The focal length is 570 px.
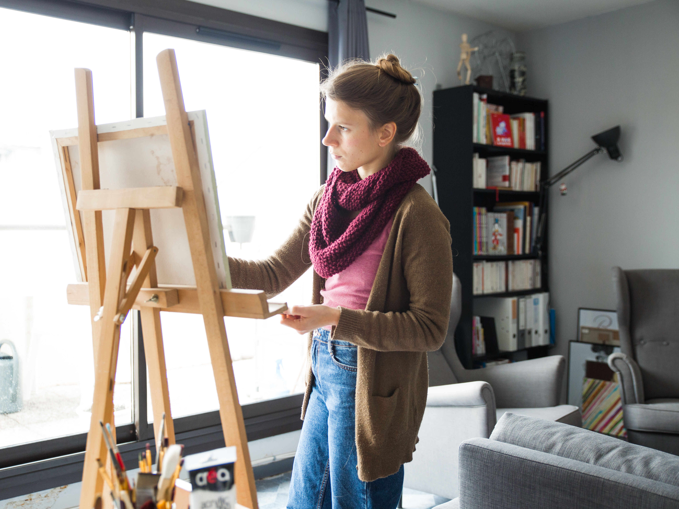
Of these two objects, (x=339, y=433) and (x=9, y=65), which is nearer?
(x=339, y=433)

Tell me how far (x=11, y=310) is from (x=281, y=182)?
4.47 feet

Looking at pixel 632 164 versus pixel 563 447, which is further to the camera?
pixel 632 164

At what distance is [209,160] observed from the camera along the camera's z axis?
972mm

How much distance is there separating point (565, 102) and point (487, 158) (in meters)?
0.73

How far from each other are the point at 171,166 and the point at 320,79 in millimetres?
2115

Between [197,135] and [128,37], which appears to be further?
[128,37]

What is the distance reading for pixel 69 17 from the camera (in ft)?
7.25

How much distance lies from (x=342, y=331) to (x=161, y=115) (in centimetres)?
51

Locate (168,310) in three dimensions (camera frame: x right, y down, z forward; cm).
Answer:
(-33, 11, 109)

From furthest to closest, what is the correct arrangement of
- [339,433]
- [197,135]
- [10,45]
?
[10,45] > [339,433] > [197,135]

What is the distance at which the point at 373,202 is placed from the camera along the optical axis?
1.23 meters

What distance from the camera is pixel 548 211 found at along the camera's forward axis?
13.1 feet

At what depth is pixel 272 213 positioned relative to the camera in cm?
294

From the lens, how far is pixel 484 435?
2.15 m

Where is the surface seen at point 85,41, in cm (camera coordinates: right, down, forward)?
(-104, -88, 234)

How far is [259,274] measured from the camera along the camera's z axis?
4.39 ft

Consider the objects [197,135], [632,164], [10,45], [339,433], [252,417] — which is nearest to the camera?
[197,135]

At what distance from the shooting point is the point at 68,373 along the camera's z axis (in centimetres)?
246

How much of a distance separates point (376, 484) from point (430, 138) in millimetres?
2648

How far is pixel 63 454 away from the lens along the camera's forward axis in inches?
86.6

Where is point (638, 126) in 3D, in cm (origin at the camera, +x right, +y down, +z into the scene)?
(185, -80, 355)

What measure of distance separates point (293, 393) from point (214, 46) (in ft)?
5.75
